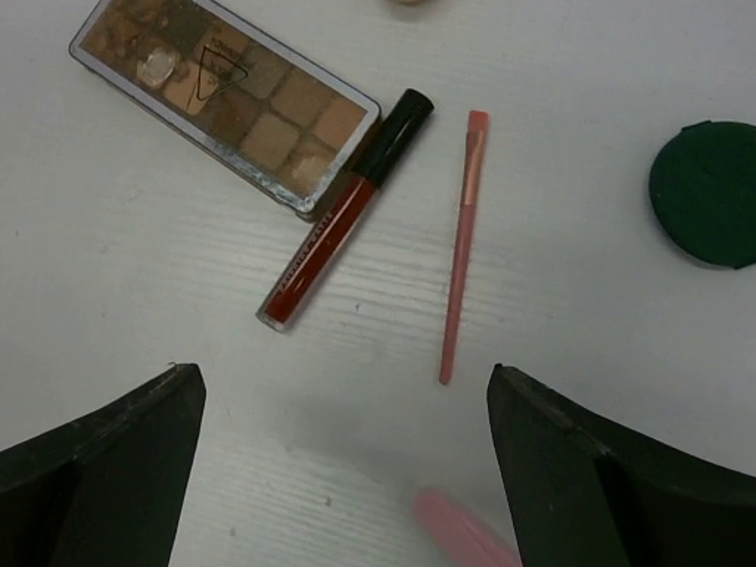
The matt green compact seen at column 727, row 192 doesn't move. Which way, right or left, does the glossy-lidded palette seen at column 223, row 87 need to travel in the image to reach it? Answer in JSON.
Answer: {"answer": "right"}
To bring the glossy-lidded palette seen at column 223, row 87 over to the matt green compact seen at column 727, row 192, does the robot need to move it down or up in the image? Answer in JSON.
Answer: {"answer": "down"}
